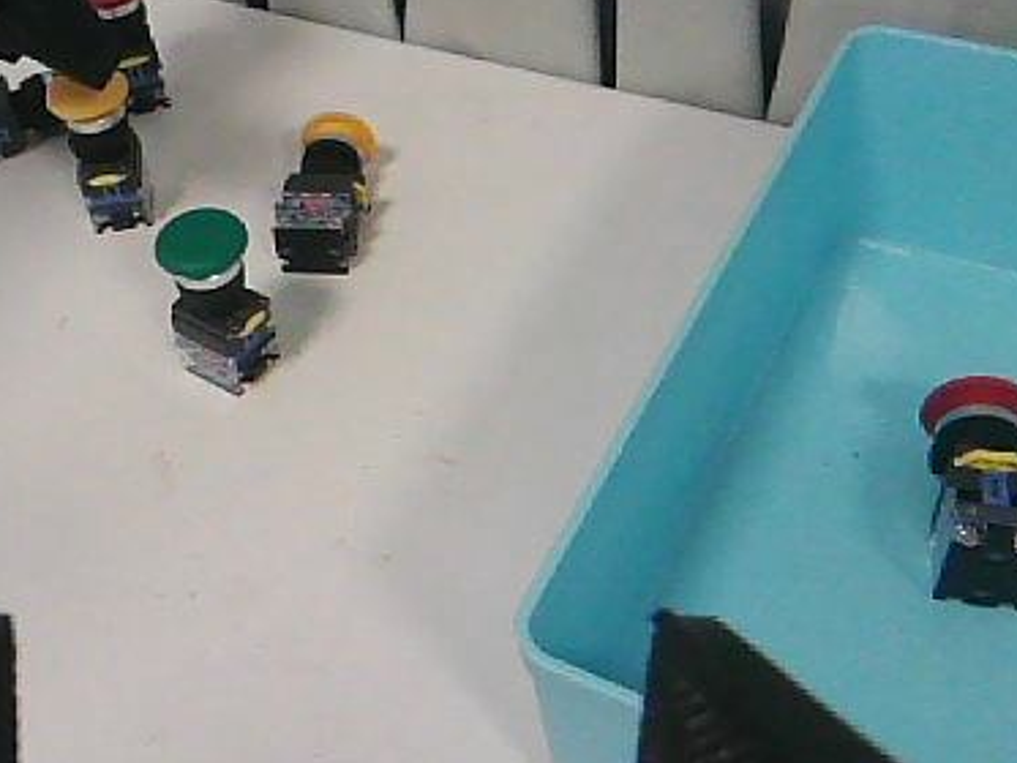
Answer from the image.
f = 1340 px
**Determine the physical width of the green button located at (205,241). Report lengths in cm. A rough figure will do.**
4

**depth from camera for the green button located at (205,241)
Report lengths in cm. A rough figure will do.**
54

